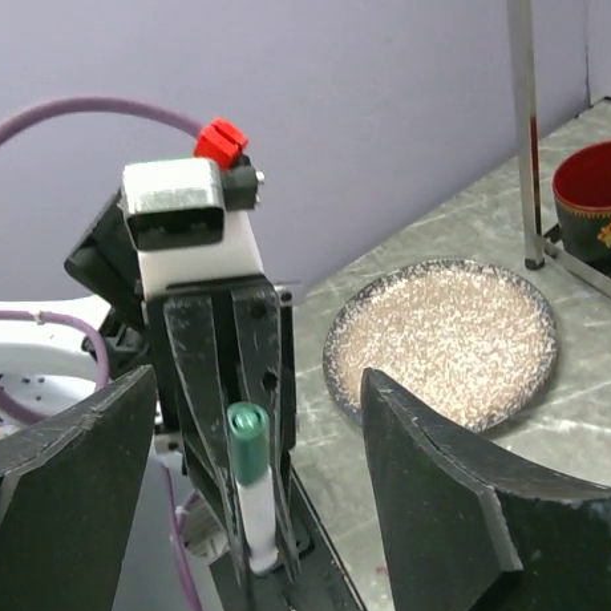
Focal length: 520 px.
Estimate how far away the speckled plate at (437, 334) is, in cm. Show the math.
Actual span ≈ 27.6 cm
Edge pixels: (327, 336), (557, 351)
Apparent span = √((557 - 327)² + (351 - 336)²) = 230 px
Distance = focal length × actual span / apparent span = 520 × 27.6 / 230 = 62.4 cm
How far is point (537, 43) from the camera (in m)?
0.769
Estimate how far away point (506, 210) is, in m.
0.751
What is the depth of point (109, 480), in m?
0.111
